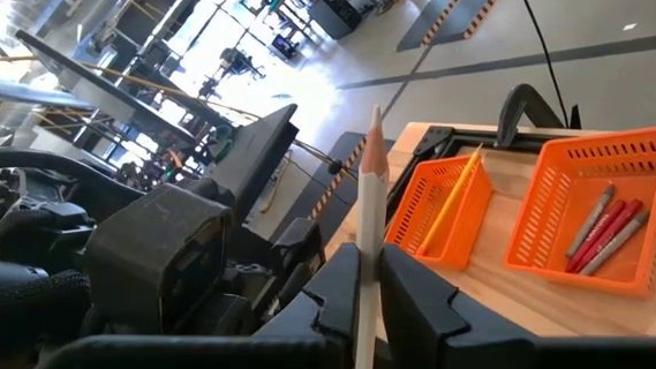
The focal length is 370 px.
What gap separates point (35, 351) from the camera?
16.2 cm

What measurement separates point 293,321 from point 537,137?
49.5 cm

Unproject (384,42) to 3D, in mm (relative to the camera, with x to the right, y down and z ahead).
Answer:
(563, -1413, 3727)

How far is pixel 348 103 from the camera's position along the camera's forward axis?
3.535 metres

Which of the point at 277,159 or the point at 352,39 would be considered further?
the point at 352,39

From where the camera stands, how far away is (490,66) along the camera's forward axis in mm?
2152

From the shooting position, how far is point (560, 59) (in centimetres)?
174.3

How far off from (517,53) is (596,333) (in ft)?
6.796

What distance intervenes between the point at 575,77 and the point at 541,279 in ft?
5.274

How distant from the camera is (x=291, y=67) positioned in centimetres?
510.6

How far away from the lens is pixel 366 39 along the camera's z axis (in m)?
4.233

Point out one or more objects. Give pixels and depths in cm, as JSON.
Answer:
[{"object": "long whitish wooden pencil", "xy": [368, 215], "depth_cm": 9.9}]

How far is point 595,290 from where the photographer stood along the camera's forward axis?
0.334 metres

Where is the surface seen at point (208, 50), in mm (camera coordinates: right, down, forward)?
(-1441, -1616, 4561)

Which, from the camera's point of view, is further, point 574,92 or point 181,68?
point 181,68

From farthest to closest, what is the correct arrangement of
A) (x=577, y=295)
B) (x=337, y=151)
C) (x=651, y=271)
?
(x=337, y=151), (x=577, y=295), (x=651, y=271)

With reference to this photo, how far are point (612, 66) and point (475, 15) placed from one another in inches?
52.70

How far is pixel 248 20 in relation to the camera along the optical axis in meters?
4.693
